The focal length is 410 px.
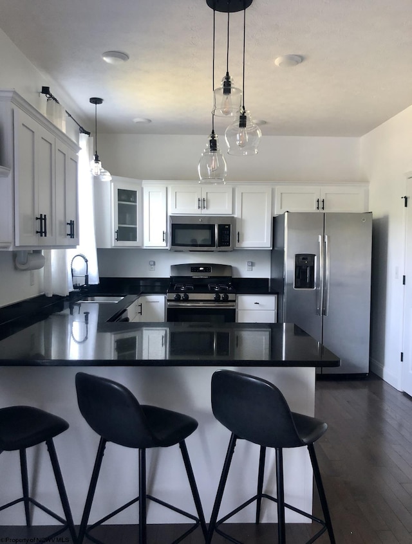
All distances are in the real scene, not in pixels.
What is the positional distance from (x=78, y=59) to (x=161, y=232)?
7.04ft

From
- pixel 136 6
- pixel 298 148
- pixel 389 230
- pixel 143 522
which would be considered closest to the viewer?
pixel 143 522

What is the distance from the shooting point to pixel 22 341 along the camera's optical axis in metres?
2.12

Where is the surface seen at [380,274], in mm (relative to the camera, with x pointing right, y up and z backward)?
(1938, -25, -4570)

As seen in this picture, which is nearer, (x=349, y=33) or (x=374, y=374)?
(x=349, y=33)

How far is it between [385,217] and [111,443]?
12.1 ft

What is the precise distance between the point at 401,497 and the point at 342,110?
3390mm

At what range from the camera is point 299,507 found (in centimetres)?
211

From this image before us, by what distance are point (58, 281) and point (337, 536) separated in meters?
2.76

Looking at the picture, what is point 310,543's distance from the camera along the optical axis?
1.77 m

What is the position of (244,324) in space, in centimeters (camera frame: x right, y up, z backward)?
(24, -33, -259)

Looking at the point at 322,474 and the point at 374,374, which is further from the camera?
the point at 374,374

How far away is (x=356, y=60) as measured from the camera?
2975 millimetres

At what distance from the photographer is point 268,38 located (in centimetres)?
267

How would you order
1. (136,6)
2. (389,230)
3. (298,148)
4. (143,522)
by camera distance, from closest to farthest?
1. (143,522)
2. (136,6)
3. (389,230)
4. (298,148)

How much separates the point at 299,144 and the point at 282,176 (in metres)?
0.45

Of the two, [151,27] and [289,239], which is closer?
[151,27]

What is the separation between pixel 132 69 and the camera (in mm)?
3182

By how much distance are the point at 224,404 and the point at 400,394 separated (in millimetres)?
2977

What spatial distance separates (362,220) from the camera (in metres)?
4.37

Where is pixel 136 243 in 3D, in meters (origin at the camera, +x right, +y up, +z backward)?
(-0.81, 0.33, -4.80)

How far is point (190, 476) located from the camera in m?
1.84

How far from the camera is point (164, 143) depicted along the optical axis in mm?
5105
